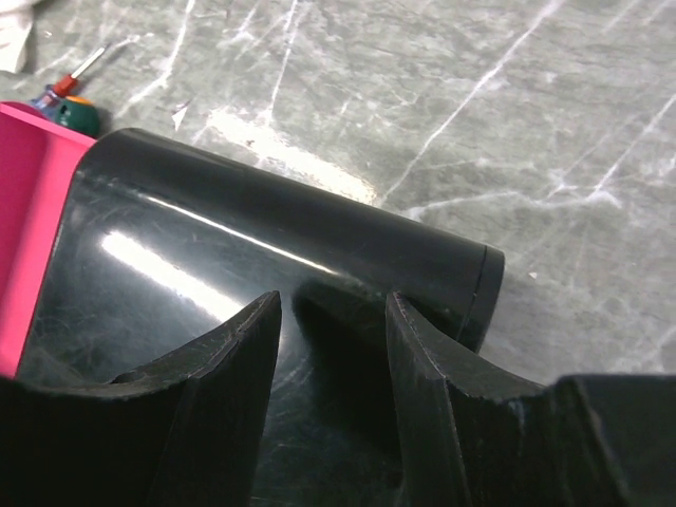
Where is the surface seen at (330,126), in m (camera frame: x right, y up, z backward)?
(-0.013, 0.105, -0.348)

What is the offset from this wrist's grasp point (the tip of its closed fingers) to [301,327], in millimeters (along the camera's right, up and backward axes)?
(-12, -11, -11)

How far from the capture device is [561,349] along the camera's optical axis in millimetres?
310

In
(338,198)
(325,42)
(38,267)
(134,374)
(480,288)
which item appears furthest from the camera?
(325,42)

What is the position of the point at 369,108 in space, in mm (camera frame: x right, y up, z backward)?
(19, 117, -341)

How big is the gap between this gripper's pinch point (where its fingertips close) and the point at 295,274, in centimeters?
2.1

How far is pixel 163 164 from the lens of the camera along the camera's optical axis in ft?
0.597

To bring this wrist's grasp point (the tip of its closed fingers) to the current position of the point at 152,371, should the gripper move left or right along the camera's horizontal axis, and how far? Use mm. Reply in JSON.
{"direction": "left", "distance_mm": 32}

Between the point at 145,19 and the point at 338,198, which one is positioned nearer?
the point at 338,198

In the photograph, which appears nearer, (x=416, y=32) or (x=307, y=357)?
(x=307, y=357)

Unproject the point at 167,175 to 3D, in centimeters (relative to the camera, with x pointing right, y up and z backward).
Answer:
(-7.7, 3.3, -17.9)

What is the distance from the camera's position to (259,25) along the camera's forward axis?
1.186ft

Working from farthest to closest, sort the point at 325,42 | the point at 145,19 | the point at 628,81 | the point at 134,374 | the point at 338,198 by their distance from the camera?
the point at 145,19
the point at 325,42
the point at 628,81
the point at 338,198
the point at 134,374

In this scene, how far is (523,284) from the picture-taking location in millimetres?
316

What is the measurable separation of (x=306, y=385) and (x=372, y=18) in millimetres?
304

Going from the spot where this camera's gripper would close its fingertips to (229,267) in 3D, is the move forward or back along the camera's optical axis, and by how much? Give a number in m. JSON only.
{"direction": "forward", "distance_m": 0.018}

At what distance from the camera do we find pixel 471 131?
0.323 m

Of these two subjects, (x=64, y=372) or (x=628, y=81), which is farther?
(x=628, y=81)

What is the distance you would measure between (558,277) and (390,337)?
0.741 feet

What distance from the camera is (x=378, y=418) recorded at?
15.5 cm

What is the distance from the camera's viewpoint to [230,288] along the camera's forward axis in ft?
0.551

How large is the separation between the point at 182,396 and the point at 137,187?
0.456ft

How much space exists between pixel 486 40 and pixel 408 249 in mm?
244

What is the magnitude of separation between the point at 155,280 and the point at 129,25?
13.32 inches

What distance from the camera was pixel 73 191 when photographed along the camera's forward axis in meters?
0.184

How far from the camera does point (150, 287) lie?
0.576ft

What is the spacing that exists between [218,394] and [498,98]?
313 mm
